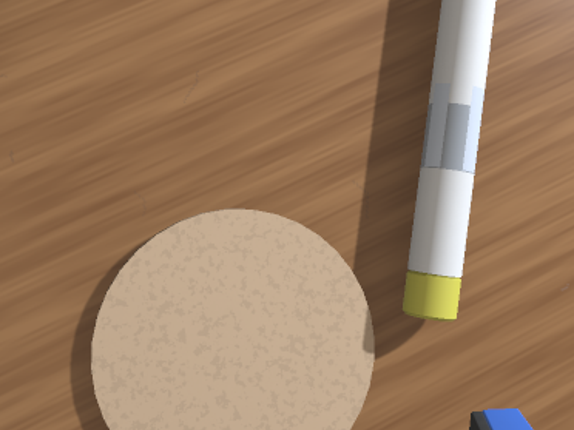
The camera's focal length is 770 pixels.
Question: Guess how far the marker at pixel (452,122) is from the lens. Use a full sentence.
Answer: From the lens, the marker at pixel (452,122) is about 0.239m away.

Question: quick q: the spot at pixel (175,43) under 0.5m from the cam?
Answer: yep

Question: Say how far the spot at pixel (256,142) is from the coaster at pixel (232,353). Use a full sentence.
Answer: Taking depth into account, the spot at pixel (256,142) and the coaster at pixel (232,353) are 0.066m apart.

Question: Find the distance between the spot at pixel (256,142) and the camera. Use a full sentence.
Answer: The spot at pixel (256,142) is at a depth of 0.241m.

Question: Could you estimate how far the coaster at pixel (232,353) is from the camera? Use a full sentence.
Answer: Seen from the camera, the coaster at pixel (232,353) lies at a depth of 0.238m.

Question: The spot at pixel (28,321) — depth? Use a full sentence.
Answer: The camera depth at the spot at pixel (28,321) is 0.228m.

Question: Need depth of the spot at pixel (469,253) from the camera. Use a full sentence.
Answer: The depth of the spot at pixel (469,253) is 0.259m.

